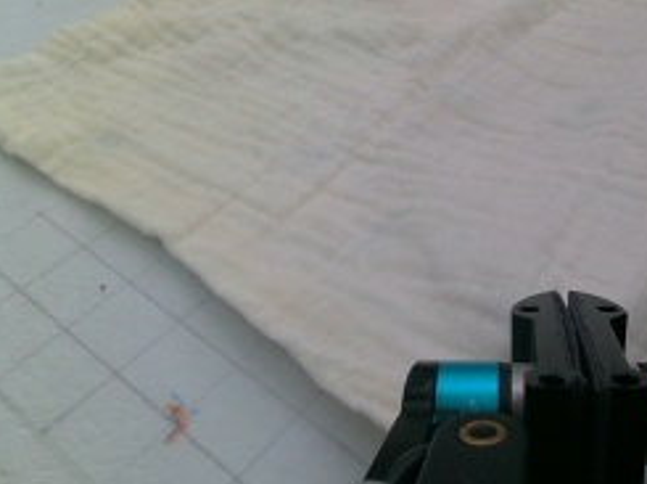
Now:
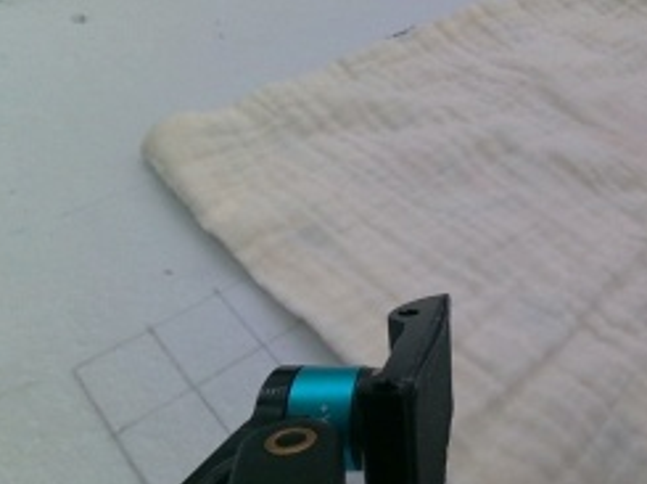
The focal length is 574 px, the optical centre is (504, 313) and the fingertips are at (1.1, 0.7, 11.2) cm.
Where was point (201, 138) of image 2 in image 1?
out of view
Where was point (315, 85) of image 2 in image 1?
[111, 19]
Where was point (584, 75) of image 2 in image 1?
out of view
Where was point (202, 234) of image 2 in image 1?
[9, 160]
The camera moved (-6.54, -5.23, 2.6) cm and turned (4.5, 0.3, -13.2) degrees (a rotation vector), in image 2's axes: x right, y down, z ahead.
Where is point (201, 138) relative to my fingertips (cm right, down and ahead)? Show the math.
In image 1: out of view, so can't triangulate
Depth by eye: about 20.6 cm
Right of the camera = (x - centre x) * depth / focal length = (201 - 504) * 20.6 / 574 = -10.9 cm
Down from the camera = (y - centre y) * depth / focal length = (138 - 313) * 20.6 / 574 = -6.3 cm
Offset = (right, down, depth) - fingertips = (-10.9, -6.3, 20.6) - (1.1, 0.7, 11.2) = (-12.0, -7.0, 9.4) cm
Between the fingers? no
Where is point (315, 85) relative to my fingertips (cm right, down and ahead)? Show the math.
In image 1: (111, 19)
Lens distortion: small
Corrected for the turn = (111, 19) rotated by (-4.5, -0.3, 13.2) degrees = (193, -5)
Disparity in x = 193 - 315 = -122 px
Pixels from centre = 193 - 504 = -311 px
Depth = (focal length * move right - pixels from centre * move ahead) / disparity = (574 * (-6.54) - (-311) * 2.6) / (-122) = (-3753.96 - (-808.6)) / (-122) = -2945.36 / (-122) = 24.1 cm
Right of the camera = (x - centre x) * depth / focal length = (315 - 504) * 24.1 / 574 = -7.9 cm
Down from the camera = (y - centre y) * depth / focal length = (85 - 313) * 24.1 / 574 = -9.6 cm
Offset = (right, down, depth) - fingertips = (-7.9, -9.6, 24.1) - (1.1, 0.7, 11.2) = (-9.0, -10.3, 12.9) cm
Between the fingers? no
